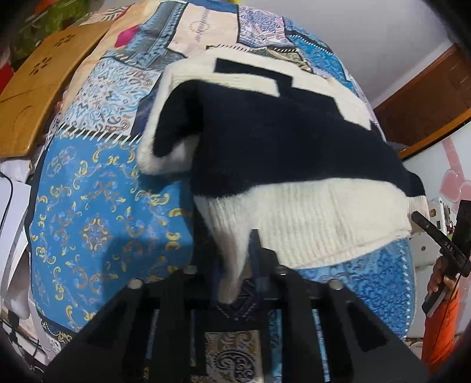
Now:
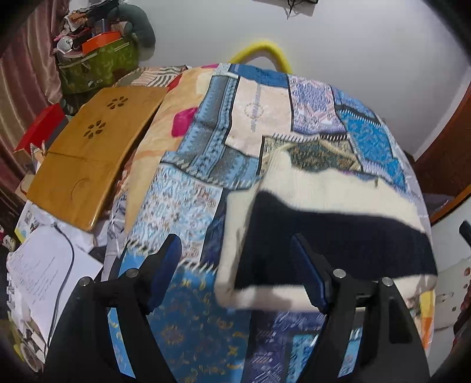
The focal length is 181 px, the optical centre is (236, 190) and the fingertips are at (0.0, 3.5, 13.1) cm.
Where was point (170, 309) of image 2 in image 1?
[92, 197]
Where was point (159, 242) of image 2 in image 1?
[88, 121]
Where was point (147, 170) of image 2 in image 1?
[87, 71]
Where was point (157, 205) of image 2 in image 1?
[91, 86]
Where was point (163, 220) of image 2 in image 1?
[94, 98]
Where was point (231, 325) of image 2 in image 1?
[167, 200]
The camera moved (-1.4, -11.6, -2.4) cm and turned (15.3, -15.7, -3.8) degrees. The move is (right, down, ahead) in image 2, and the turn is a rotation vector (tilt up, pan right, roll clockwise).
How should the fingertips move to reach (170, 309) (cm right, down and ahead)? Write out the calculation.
Match in image 1: (92, 197)
Lens distortion: too large to triangulate
Depth ≈ 18.5 cm
Right of the camera ≈ -8.6 cm
Down from the camera ≈ 15.5 cm
From the fingertips = (right, down, depth) - fingertips = (-8.6, 15.5, 18.5) - (0.0, 3.5, 13.1) = (-8.6, 12.0, 5.4) cm
Between the fingers? no
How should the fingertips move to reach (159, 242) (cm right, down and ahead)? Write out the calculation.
Match in image 1: (88, 121)
Lens distortion: too large to triangulate
Depth ≈ 22.8 cm
Right of the camera ≈ -10.6 cm
Down from the camera ≈ 7.2 cm
From the fingertips = (right, down, depth) - fingertips = (-10.6, 7.2, 22.8) - (0.0, 3.5, 13.1) = (-10.6, 3.7, 9.7) cm
Between the fingers? no
